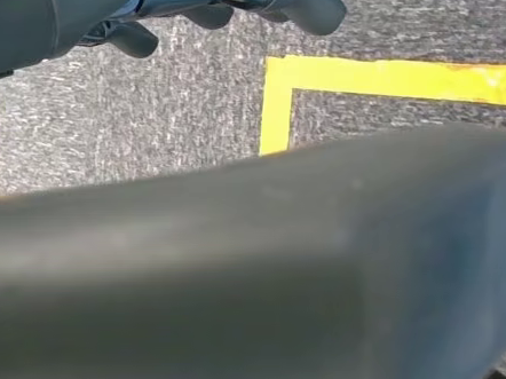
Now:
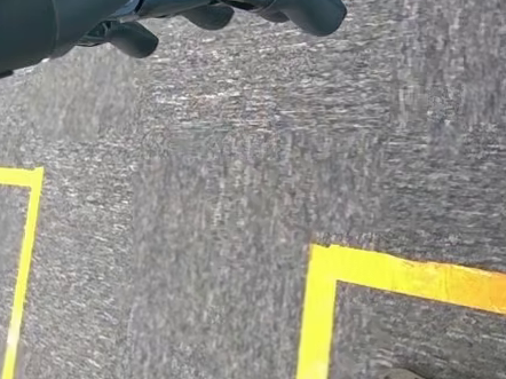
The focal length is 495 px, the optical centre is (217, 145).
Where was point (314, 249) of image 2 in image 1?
[270, 61]
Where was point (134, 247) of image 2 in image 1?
[93, 83]
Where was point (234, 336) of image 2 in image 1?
[197, 152]
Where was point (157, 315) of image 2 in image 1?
[122, 144]
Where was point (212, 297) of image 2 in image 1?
[174, 119]
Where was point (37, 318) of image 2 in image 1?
[4, 164]
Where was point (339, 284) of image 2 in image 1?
[294, 92]
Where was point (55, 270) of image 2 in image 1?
[15, 116]
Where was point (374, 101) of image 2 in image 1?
out of view
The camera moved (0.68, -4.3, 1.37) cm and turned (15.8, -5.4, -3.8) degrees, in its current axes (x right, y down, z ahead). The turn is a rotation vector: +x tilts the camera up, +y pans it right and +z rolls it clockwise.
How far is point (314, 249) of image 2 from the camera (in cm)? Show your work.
Same point in image 1: (270, 61)
Lens distortion: small
With the camera's turn undone = (270, 61) rotated by (-15.8, 5.4, 3.8) degrees = (318, 204)
Disparity in y = 204 - 249 = -45 px
Pixels from centre = 204 - 145 = 59 px
Depth = (focal length * move down - pixels from centre * move ahead) / disparity = (495 * (-4.3) - 59 * 1.37) / (-45) = (-2128.5 - 80.83) / (-45) = -2209.33 / (-45) = 49.1 cm
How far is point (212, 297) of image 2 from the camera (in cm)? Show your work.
Same point in image 1: (174, 119)
Lens distortion: small
With the camera's turn undone = (174, 119) rotated by (-15.8, 5.4, 3.8) degrees = (218, 256)
Disparity in y = 256 - 297 = -41 px
Pixels from centre = 256 - 145 = 111 px
Depth = (focal length * move down - pixels from centre * move ahead) / disparity = (495 * (-4.3) - 111 * 1.37) / (-41) = (-2128.5 - 152.07) / (-41) = -2280.57 / (-41) = 55.6 cm
